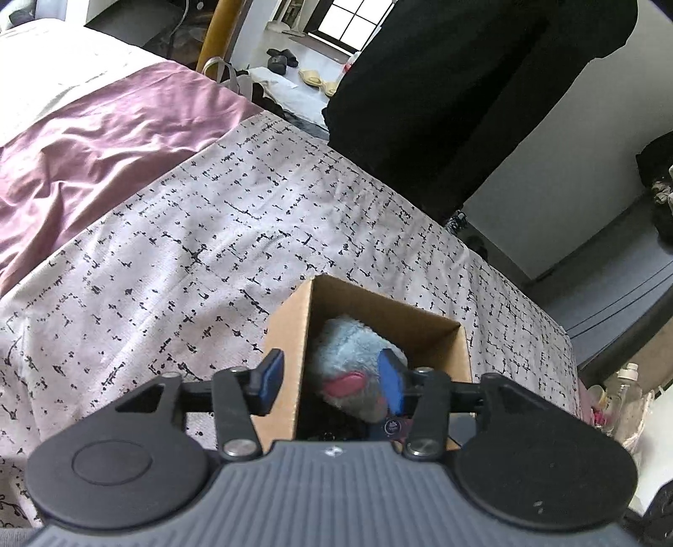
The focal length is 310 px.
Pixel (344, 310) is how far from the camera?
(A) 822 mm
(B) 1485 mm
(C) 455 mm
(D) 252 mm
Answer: D
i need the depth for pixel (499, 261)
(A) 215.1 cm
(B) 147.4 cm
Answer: B
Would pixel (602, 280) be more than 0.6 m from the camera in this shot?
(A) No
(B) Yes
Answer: B
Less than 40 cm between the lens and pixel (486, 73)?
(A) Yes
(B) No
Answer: B
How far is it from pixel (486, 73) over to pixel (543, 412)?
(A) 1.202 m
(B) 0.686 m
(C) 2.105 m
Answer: B
